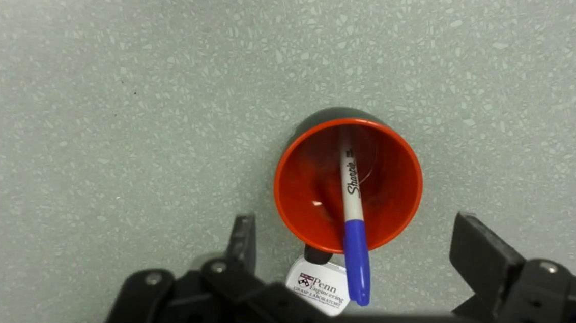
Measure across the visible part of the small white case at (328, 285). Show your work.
Real size ≈ 6.3 cm
Edges: (294, 263), (349, 300)
Apparent size = sqrt((349 - 294)^2 + (300 - 263)^2) = 66 px
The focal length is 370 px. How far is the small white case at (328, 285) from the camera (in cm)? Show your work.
Distance = focal length * real size / apparent size = 370 * 6.3 / 66 = 35.3 cm
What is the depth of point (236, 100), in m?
0.296
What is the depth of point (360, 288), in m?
0.217
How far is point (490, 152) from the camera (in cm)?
29.5
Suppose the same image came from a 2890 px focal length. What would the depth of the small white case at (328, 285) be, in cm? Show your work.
Distance = focal length * real size / apparent size = 2890 * 6.3 / 66 = 275.9 cm
